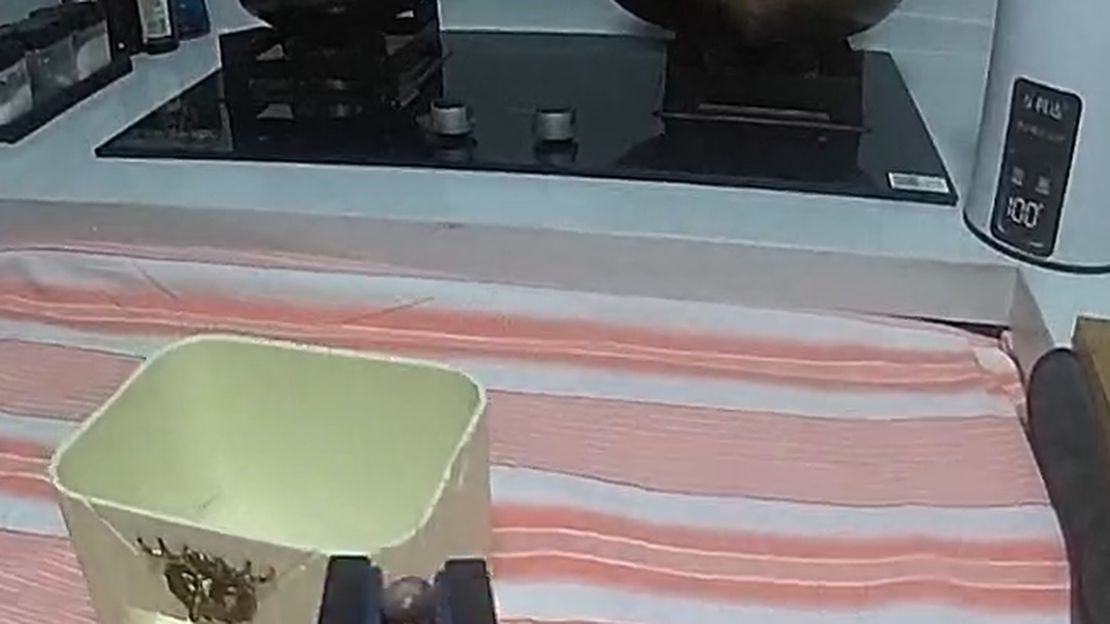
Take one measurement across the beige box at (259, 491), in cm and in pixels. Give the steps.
True span ≈ 18.8 cm
Endpoints: (90, 593), (459, 372)
Span in pixels = √((459 − 90)² + (593 − 372)²) = 430 px
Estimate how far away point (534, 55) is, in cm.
112.7
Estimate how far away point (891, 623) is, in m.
0.446
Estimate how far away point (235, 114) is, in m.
1.007
